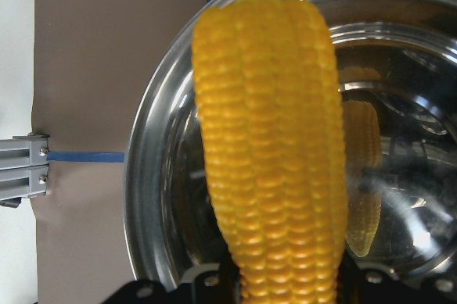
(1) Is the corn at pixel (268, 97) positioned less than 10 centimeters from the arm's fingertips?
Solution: Yes
